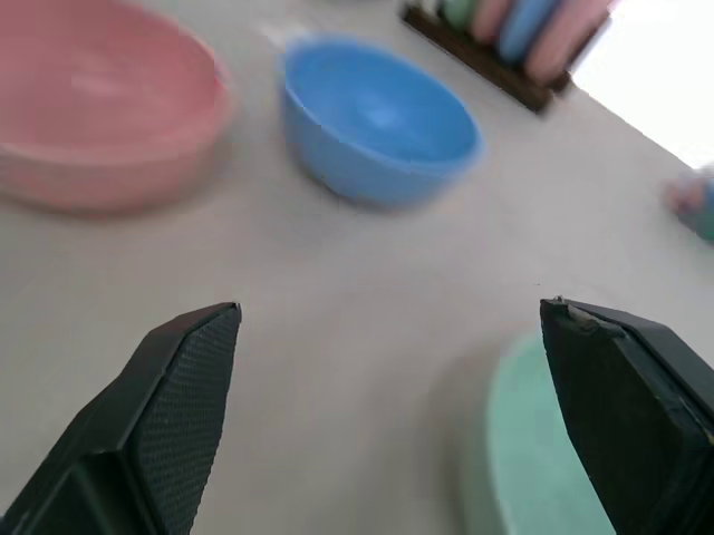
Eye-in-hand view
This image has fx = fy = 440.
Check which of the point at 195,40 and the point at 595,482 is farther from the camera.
the point at 195,40
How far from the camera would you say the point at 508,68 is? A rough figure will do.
Somewhere near 526 mm.
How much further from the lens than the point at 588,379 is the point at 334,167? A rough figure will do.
That's about 172 mm.
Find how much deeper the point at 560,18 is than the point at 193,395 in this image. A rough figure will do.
It's 381 mm deeper.
